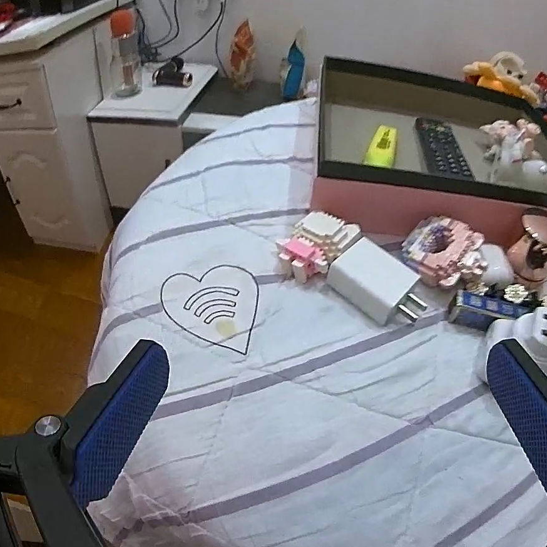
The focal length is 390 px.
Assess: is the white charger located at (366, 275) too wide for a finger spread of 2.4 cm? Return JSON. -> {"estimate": true}
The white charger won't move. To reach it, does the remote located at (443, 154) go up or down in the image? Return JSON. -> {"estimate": "down"}
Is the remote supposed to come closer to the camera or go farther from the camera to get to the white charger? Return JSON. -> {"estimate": "closer"}
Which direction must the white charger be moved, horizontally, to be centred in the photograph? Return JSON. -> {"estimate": "left"}
